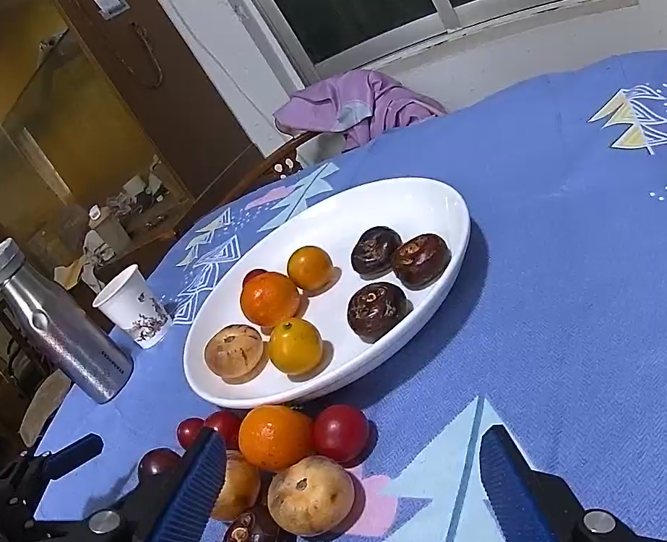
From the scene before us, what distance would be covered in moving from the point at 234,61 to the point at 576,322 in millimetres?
1485

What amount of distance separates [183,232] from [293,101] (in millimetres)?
484

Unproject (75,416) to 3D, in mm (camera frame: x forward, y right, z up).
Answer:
(463, -322, -170)

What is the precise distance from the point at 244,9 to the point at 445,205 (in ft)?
4.465

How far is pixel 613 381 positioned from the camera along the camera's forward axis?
186 millimetres

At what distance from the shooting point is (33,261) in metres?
1.798

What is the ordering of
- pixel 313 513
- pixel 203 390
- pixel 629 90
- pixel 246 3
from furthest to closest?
pixel 246 3 > pixel 629 90 > pixel 203 390 > pixel 313 513

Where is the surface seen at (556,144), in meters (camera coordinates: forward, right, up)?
(0.379, 0.211, 0.127)

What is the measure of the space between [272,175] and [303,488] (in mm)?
1167

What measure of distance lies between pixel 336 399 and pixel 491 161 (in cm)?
28.1

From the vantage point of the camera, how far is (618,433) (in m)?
0.164

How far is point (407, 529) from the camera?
7.23 inches

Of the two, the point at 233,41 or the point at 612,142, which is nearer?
the point at 612,142

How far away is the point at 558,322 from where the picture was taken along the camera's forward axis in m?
0.233

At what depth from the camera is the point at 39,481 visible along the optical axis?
242mm

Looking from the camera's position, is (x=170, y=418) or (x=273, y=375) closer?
(x=273, y=375)

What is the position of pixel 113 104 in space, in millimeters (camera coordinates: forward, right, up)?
(1148, -652, 509)

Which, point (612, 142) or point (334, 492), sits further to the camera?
point (612, 142)

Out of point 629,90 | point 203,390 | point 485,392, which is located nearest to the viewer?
point 485,392

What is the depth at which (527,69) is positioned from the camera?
1.153 metres

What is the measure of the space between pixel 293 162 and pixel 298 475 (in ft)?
3.836

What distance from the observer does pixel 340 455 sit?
0.731 ft

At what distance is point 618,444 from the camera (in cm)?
15.9
